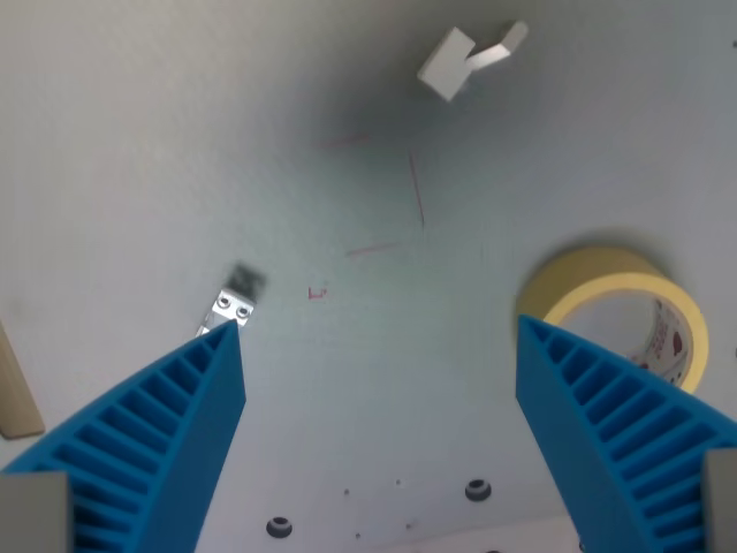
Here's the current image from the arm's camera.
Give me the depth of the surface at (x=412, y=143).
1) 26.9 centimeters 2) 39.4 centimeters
2
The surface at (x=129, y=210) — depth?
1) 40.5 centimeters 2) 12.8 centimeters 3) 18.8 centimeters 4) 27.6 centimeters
1
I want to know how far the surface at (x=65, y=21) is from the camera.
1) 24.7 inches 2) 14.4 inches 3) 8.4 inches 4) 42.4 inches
2
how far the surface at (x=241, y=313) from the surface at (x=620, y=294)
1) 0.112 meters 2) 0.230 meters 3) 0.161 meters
2
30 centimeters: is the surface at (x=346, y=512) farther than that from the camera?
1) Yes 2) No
1
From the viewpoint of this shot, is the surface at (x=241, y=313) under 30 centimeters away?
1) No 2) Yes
1
